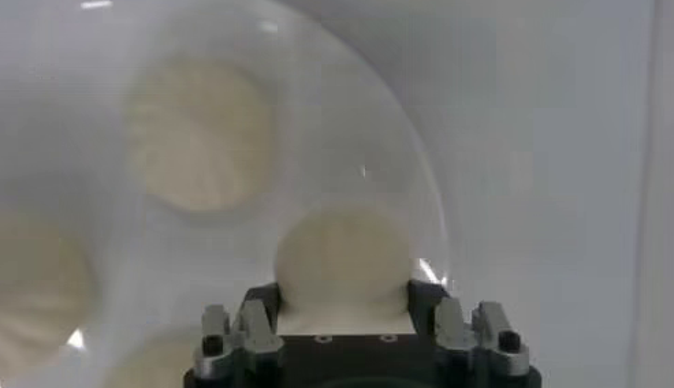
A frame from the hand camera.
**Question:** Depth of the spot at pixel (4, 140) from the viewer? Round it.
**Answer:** ~8 inches

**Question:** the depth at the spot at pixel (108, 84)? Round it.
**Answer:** ~9 inches

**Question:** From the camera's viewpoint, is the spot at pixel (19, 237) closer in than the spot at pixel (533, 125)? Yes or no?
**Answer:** yes

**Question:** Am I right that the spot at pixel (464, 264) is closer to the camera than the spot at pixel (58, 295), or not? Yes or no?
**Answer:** no

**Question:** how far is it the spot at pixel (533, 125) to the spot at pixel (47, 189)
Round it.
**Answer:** ~12 inches

